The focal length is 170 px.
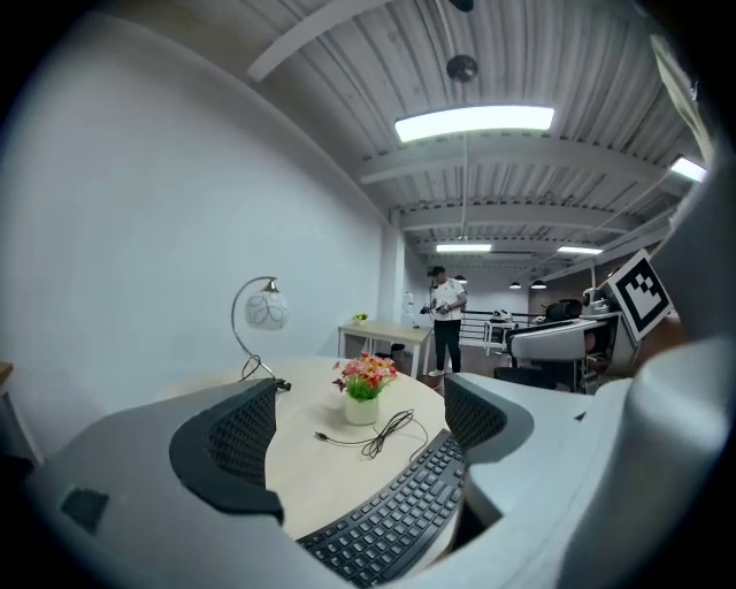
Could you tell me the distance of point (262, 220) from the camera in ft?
3.74

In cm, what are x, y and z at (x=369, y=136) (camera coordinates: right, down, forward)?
(4.9, -181.4, 162.6)

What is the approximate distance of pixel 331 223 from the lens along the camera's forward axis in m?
1.86

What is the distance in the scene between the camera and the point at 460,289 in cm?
244.0

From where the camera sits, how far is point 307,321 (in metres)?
1.65

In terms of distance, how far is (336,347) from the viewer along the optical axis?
2104mm

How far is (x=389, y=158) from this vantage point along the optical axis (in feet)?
6.07

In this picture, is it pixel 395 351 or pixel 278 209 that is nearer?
pixel 278 209

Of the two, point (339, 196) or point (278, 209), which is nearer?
point (278, 209)

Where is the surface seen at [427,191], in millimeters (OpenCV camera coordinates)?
(1061, -1722, 2655)

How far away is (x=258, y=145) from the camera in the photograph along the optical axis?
96.5cm

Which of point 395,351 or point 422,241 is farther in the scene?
point 422,241

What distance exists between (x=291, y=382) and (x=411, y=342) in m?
1.29

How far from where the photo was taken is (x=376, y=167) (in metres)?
1.93

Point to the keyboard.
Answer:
(392, 521)

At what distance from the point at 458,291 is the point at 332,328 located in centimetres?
188.3

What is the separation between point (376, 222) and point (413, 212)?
1002 mm

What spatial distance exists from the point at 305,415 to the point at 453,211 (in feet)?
12.04
